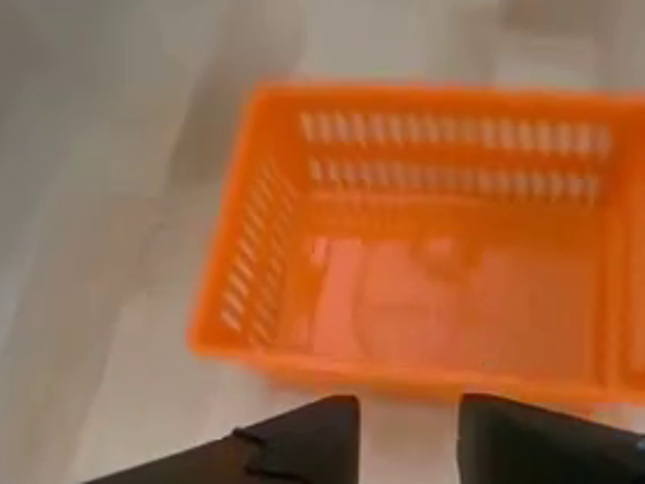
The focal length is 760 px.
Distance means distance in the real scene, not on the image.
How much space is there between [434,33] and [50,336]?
0.226m

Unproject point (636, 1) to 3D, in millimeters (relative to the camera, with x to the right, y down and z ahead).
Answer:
(149, -114, 363)

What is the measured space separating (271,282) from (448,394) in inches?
3.24

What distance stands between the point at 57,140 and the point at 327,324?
0.170 meters

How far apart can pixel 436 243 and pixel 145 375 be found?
0.131 metres

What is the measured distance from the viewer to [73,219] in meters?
0.348

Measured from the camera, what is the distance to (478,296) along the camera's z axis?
29.9 cm

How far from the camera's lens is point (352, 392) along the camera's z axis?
28.8 centimetres

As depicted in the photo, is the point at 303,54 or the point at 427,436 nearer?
the point at 427,436

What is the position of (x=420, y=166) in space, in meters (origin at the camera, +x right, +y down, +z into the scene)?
(0.040, -0.030, 0.311)

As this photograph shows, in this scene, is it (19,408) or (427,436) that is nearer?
(427,436)

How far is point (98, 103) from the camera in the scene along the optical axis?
381mm

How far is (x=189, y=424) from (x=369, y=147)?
0.430 ft

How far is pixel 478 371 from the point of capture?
0.929 ft

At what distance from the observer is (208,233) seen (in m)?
0.334

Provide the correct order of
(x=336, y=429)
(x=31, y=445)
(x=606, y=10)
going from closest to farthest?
1. (x=336, y=429)
2. (x=31, y=445)
3. (x=606, y=10)

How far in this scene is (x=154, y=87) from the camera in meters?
0.381

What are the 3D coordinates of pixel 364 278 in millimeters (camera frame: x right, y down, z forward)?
(17, 15, 311)

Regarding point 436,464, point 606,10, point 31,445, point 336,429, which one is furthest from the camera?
point 606,10

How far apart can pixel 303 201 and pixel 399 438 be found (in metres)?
0.112

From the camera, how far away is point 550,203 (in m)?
0.312

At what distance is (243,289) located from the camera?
27.9 cm

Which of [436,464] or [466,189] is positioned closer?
[436,464]
